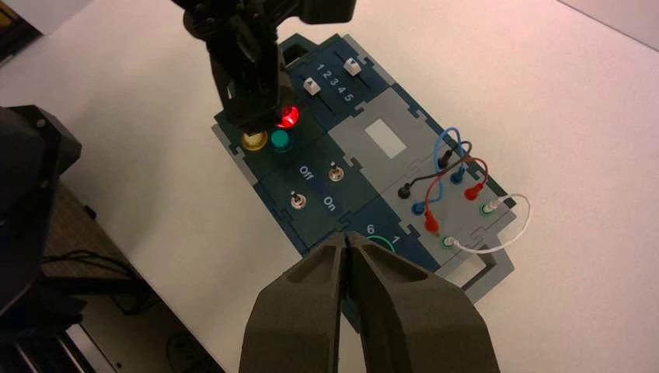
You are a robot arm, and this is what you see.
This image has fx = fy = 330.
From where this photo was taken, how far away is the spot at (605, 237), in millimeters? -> Approx. 413 mm.
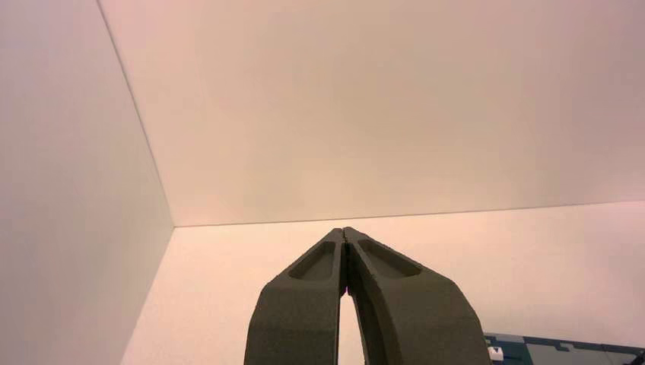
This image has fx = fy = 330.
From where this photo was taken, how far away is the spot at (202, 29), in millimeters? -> Approx. 512 mm.
